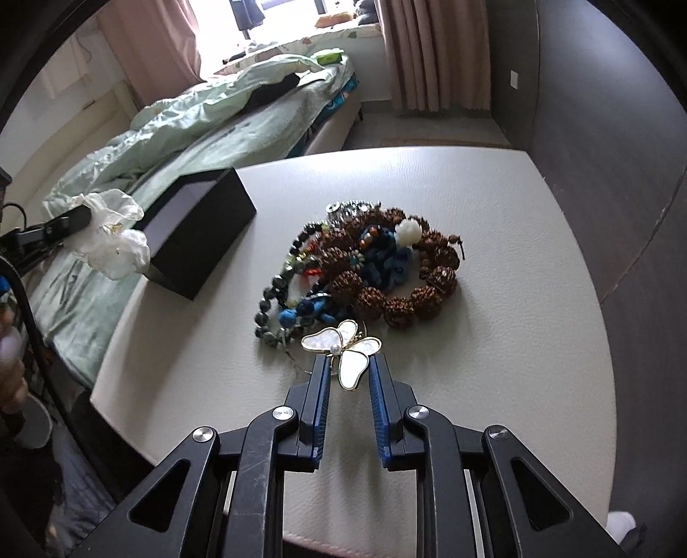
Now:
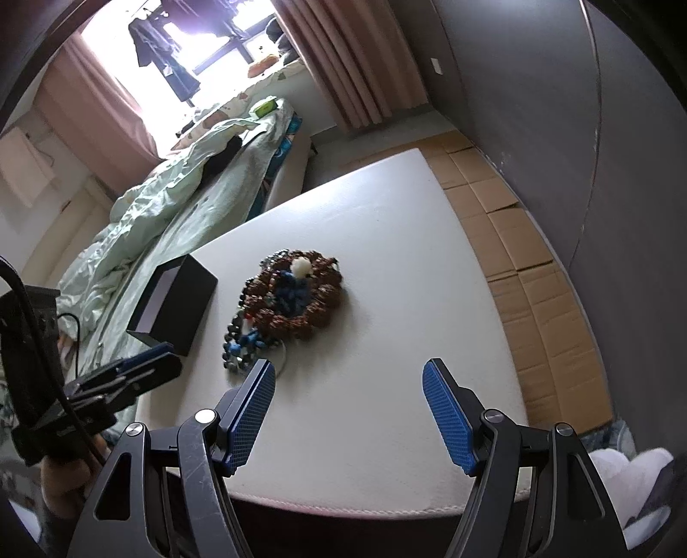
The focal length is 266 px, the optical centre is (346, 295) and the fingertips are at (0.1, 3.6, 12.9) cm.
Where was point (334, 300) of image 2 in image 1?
[448, 290]
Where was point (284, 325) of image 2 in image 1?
[381, 303]
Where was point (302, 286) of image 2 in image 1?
[403, 256]
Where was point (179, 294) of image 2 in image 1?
[205, 218]
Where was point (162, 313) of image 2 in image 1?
[175, 236]
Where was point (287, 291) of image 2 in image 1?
[383, 257]
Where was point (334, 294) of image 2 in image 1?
[451, 283]
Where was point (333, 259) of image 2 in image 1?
[457, 237]
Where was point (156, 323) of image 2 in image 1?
[165, 247]
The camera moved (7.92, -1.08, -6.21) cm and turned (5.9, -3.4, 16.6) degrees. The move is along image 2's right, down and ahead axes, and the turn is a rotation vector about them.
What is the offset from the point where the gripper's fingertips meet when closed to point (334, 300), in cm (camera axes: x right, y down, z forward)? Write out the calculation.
In image 1: (448, 290)
Lens distortion: small
Corrected for the turn = (448, 290) rotated by (-5.9, 3.4, -16.6) degrees = (464, 285)
Parallax in x = 464 - 334 = 130 px
Pixels from centre = 464 - 346 = 118 px
Depth = (focal length * move right - pixels from centre * move ahead) / parallax = (266 * 7.92 - 118 * (-6.21)) / 130 = (2106.72 - (-732.78)) / 130 = 2839.5 / 130 = 21.8 cm
Right of the camera = (x - centre x) * depth / focal length = (334 - 346) * 21.8 / 266 = -1.0 cm
Down from the camera = (y - centre y) * depth / focal length = (300 - 295) * 21.8 / 266 = 0.4 cm
From the fingertips = (right, down, depth) - fingertips = (-1.0, 0.4, 21.8) - (0.1, 3.6, 12.9) = (-1.1, -3.2, 8.9) cm
Is that point where the fingertips would close? no
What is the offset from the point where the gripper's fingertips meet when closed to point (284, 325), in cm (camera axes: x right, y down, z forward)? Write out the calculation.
In image 1: (381, 303)
Lens distortion: small
Corrected for the turn = (381, 303) rotated by (-5.9, 3.4, -16.6) degrees = (402, 318)
Parallax in x = 402 - 284 = 118 px
Pixels from centre = 402 - 346 = 56 px
Depth = (focal length * move right - pixels from centre * move ahead) / parallax = (266 * 7.92 - 56 * (-6.21)) / 118 = (2106.72 - (-347.76)) / 118 = 2454.48 / 118 = 20.8 cm
Right of the camera: about -5.0 cm
Down from the camera: about 2.3 cm
From the fingertips = (right, down, depth) - fingertips = (-5.0, 2.3, 20.8) - (0.1, 3.6, 12.9) = (-5.1, -1.3, 7.9) cm
Is that point where the fingertips would close? no
